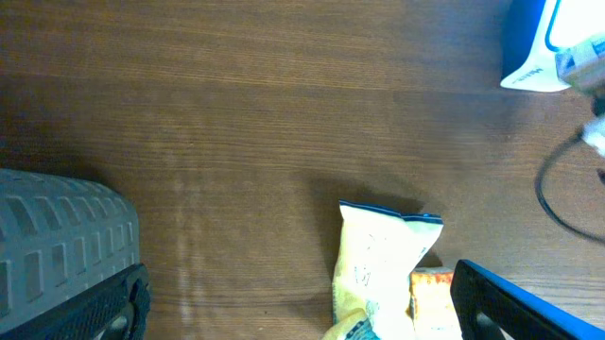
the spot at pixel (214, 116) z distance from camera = 37 cm
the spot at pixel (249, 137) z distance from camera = 37 cm
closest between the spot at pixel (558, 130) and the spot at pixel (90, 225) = The spot at pixel (90, 225)
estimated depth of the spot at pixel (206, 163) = 37 cm
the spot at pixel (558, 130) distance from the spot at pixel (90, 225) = 54 cm
